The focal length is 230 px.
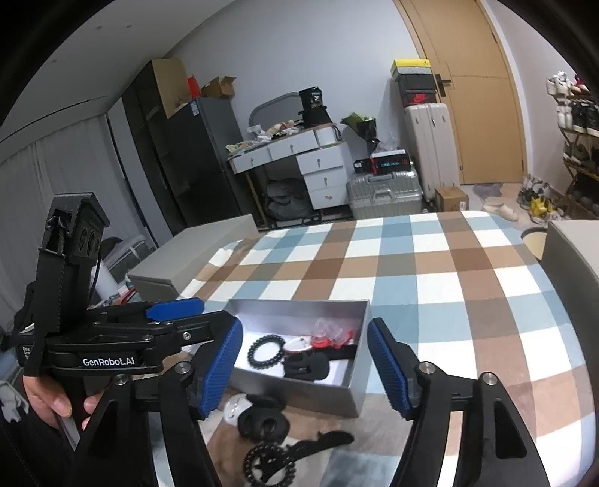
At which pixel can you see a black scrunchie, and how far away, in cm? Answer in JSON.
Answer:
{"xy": [263, 423], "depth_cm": 16.6}

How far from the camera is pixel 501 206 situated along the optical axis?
3.738 feet

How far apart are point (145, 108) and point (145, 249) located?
1769 mm

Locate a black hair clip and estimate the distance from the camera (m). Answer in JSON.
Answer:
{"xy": [322, 442], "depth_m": 0.152}

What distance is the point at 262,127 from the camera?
6.371ft

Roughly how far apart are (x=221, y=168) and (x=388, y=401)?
2111 mm

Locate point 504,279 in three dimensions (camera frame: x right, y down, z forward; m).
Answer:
(0.283, 0.027, 0.237)

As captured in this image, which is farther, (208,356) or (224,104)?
(224,104)

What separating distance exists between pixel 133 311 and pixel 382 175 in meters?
1.411

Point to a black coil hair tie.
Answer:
[267,348]

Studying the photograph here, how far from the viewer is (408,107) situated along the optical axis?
116.1 centimetres

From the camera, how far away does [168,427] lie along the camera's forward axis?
0.149 feet

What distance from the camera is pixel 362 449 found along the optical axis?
0.144m

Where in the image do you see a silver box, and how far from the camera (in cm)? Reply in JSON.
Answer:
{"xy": [358, 390], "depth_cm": 16.6}

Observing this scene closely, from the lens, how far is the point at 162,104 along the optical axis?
5.459ft

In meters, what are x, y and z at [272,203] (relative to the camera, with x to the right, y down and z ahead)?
(-0.311, -0.524, 2.067)

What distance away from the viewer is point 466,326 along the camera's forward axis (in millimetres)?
211

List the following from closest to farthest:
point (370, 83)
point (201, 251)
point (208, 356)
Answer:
point (208, 356)
point (201, 251)
point (370, 83)

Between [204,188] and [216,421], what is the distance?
2.253 metres

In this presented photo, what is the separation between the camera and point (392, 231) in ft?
1.493

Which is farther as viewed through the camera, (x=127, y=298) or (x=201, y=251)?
(x=127, y=298)
